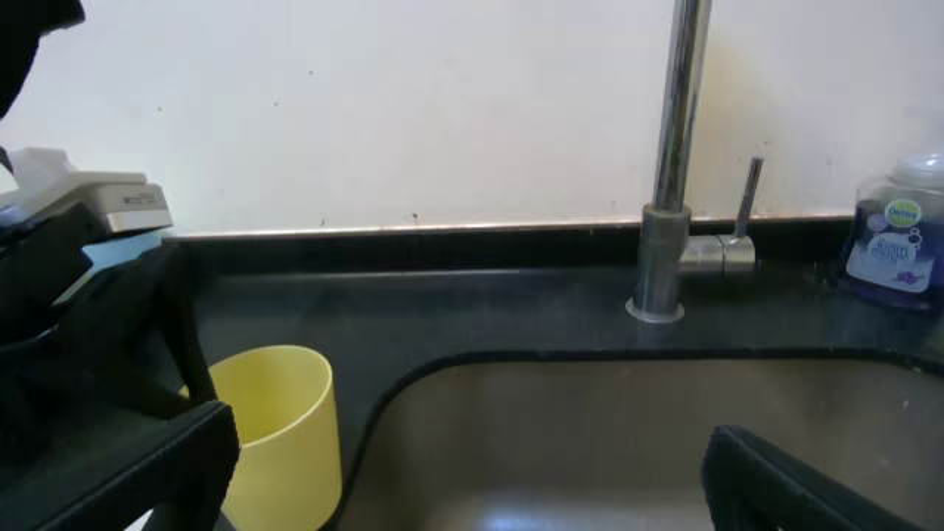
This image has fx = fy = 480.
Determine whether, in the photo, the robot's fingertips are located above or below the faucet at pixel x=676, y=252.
below
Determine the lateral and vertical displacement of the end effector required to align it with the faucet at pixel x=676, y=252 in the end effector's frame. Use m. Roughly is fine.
right: 0.16 metres; down: 0.09 metres
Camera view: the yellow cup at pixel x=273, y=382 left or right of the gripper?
left
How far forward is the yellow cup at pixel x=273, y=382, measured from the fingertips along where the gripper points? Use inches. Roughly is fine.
5 inches
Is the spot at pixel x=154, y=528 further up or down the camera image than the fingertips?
down
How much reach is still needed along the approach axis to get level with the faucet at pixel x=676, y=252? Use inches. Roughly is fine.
11 inches
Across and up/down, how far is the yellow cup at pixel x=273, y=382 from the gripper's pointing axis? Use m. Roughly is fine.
left: 0.11 metres; down: 0.11 metres
